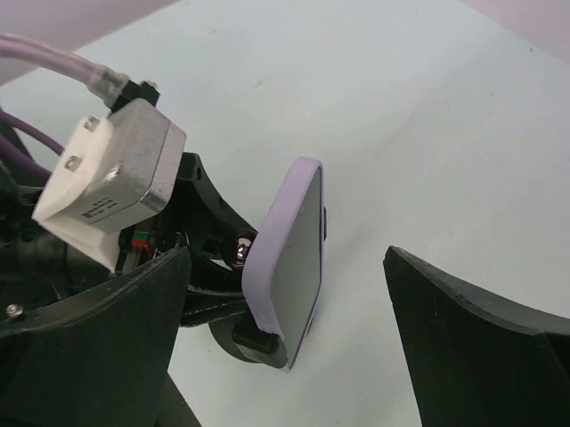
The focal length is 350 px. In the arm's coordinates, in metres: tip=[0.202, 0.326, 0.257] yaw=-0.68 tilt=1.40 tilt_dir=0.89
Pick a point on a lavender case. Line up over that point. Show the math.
Lavender case: at (281, 277)
Where the gripper would land: (294, 346)
Offset right in the picture ≈ -0.003 m
Offset up in the picture ≈ -0.004 m
Picture right, in the arm's axes = (cos(yaw), sin(yaw)) = (cos(-0.68), sin(-0.68)) = (0.778, -0.629)
Picture up, in the arm's axes = (-sin(yaw), cos(yaw)) = (0.629, 0.778)
Move = offset right * picture right + offset up * picture up = -0.003 * (0.778, -0.629) + (-0.004) * (0.629, 0.778) = (-0.005, -0.001) m
New position = tip + move = (0.202, 0.326) + (-0.005, -0.001) = (0.197, 0.325) m
Length of the move = sqrt((-0.005)^2 + (-0.001)^2) = 0.005 m
Lined up to begin with (within 0.02 m)? 0.005 < 0.02, so yes
